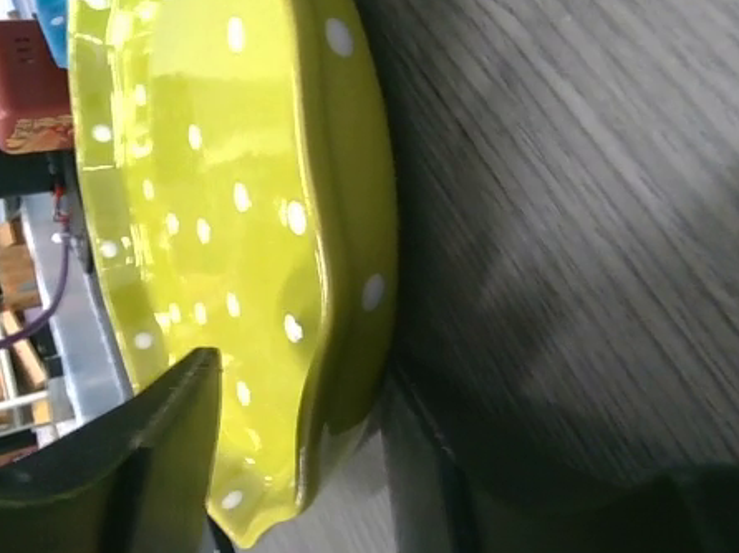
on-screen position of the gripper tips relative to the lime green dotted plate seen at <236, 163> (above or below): below
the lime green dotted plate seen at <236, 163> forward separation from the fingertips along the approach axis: 6.1 cm
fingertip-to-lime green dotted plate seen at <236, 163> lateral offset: left by 1.9 cm
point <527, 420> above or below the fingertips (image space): below
